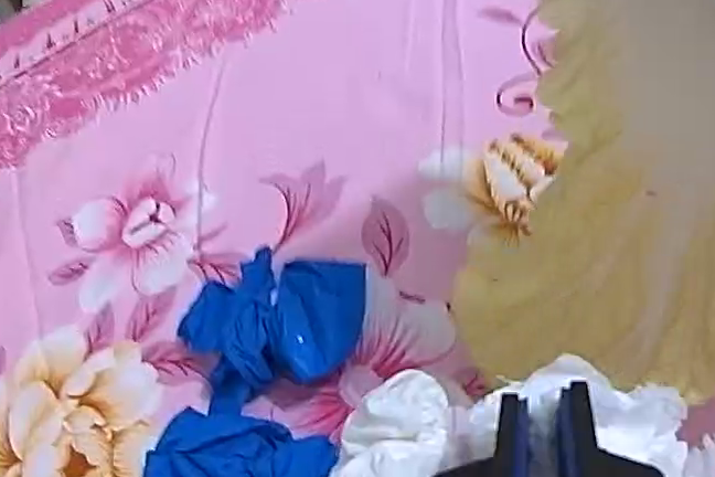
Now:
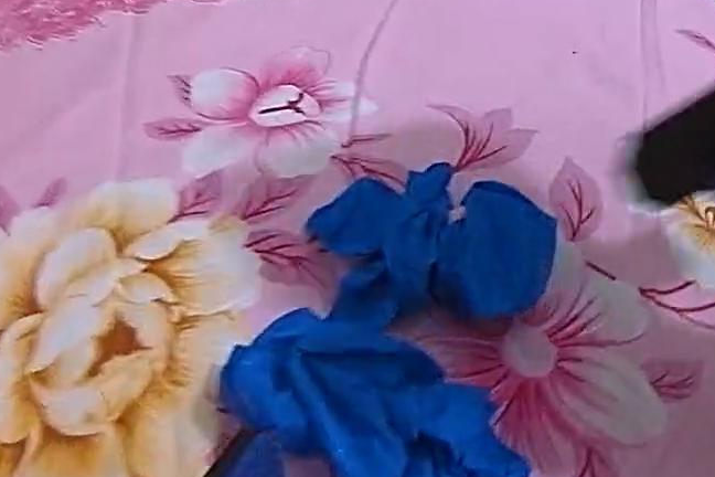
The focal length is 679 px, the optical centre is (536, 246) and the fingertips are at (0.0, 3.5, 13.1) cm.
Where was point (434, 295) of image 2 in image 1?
[273, 369]
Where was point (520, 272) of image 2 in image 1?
[330, 332]
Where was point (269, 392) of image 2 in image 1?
out of view
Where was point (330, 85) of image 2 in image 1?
[178, 188]
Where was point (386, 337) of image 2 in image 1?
[241, 417]
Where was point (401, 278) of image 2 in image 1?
[242, 368]
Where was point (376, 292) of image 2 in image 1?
[232, 380]
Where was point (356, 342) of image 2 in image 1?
[218, 432]
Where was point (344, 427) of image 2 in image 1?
out of view
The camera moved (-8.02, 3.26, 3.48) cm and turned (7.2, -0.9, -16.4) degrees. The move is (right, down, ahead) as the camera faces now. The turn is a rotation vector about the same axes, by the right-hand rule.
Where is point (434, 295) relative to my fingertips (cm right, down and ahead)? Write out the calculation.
Match in image 1: (273, 369)
Lens distortion: too large to triangulate
Depth ~ 20.6 cm
Right of the camera = (x - centre x) * depth / focal length = (434 - 536) * 20.6 / 679 = -3.1 cm
Down from the camera = (y - centre y) * depth / focal length = (295 - 246) * 20.6 / 679 = 1.5 cm
From the fingertips = (right, down, depth) - fingertips = (-3.1, 1.5, 20.6) - (0.0, 3.5, 13.1) = (-3.1, -2.0, 7.5) cm
Would closing now pinch that exact spot? no
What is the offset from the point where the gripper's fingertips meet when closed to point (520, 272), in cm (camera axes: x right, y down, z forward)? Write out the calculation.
Match in image 1: (330, 332)
Lens distortion: small
With the camera's turn undone = (330, 332) rotated by (-7.2, 0.9, 16.4) degrees = (309, 357)
Disparity in x = 309 - 520 = -211 px
Pixels from centre = 309 - 536 = -227 px
Depth = (focal length * move right - pixels from centre * move ahead) / disparity = (679 * (-8.02) - (-227) * 3.48) / (-211) = (-5445.58 - (-789.96)) / (-211) = -4655.62 / (-211) = 22.1 cm
Right of the camera = (x - centre x) * depth / focal length = (520 - 536) * 22.1 / 679 = -0.5 cm
Down from the camera = (y - centre y) * depth / focal length = (272 - 246) * 22.1 / 679 = 0.8 cm
From the fingertips = (right, down, depth) - fingertips = (-0.5, 0.8, 22.1) - (0.0, 3.5, 13.1) = (-0.5, -2.7, 9.0) cm
Would closing now pinch that exact spot? no
